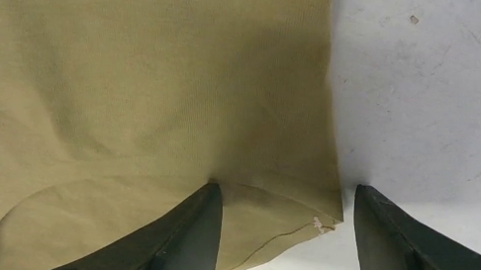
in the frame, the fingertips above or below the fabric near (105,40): below
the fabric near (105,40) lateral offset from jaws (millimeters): 46 to the left
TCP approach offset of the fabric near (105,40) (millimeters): 9
